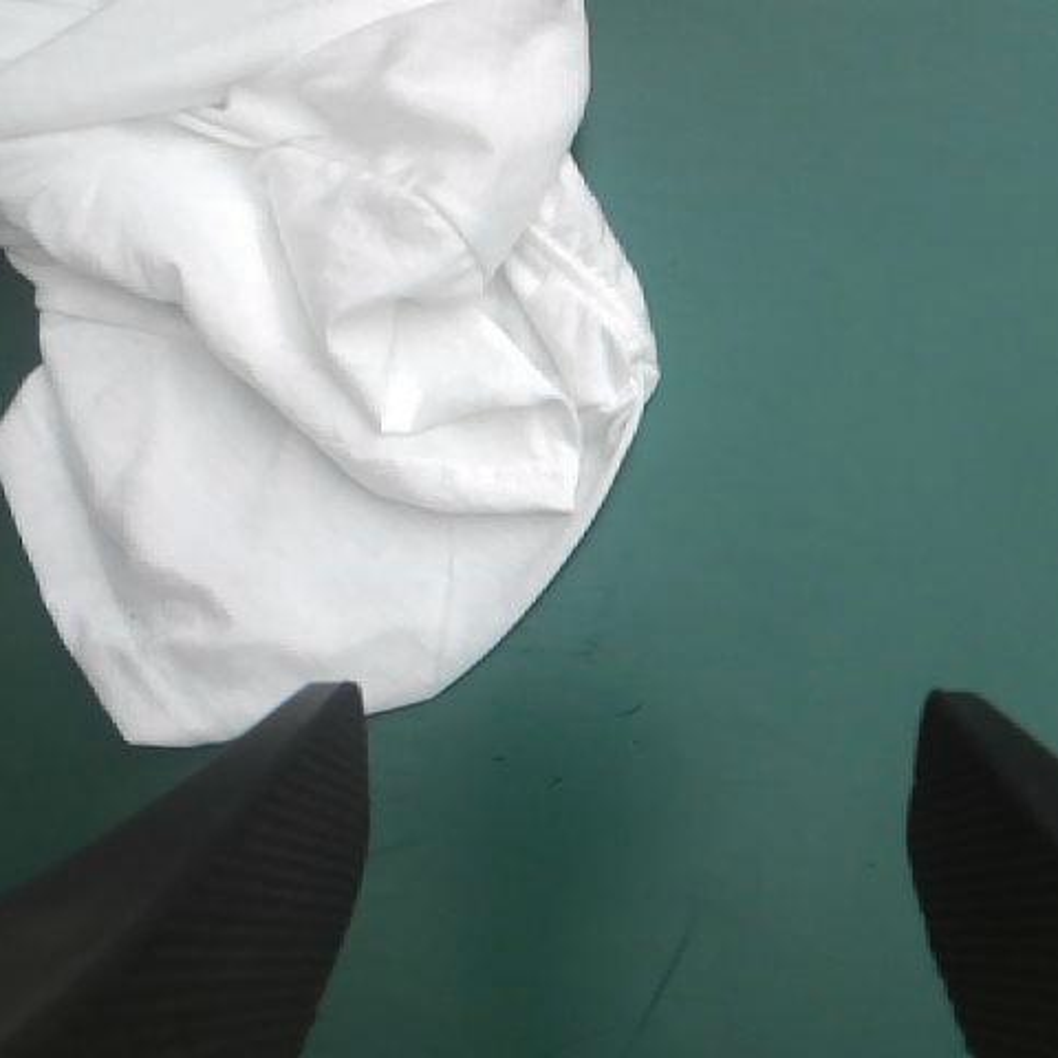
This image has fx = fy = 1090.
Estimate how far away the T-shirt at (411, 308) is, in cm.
34.8
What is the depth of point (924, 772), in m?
0.117
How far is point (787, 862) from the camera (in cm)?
33.9
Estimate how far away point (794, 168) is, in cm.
39.5
